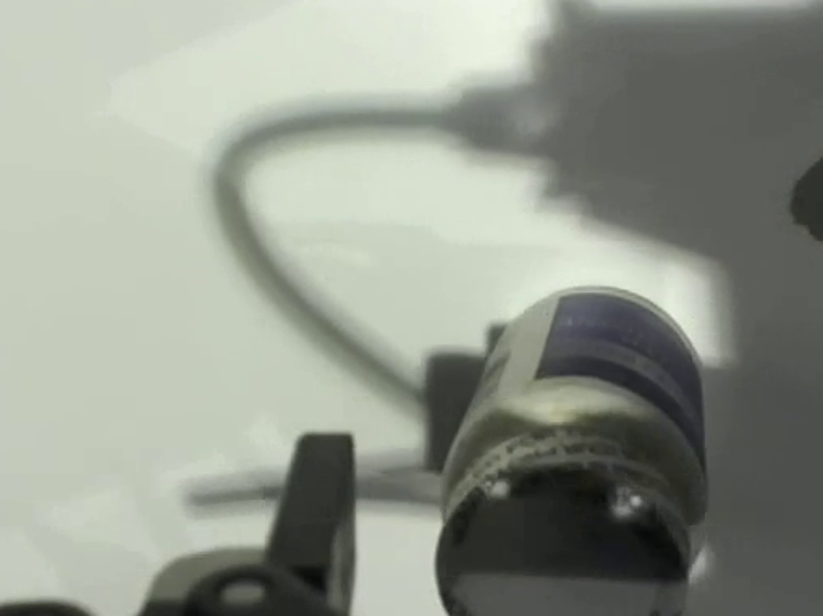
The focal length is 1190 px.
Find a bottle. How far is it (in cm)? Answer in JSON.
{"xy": [607, 413], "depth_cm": 19.9}
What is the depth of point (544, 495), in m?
0.183
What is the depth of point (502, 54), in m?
0.247
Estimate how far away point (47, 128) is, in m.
0.272
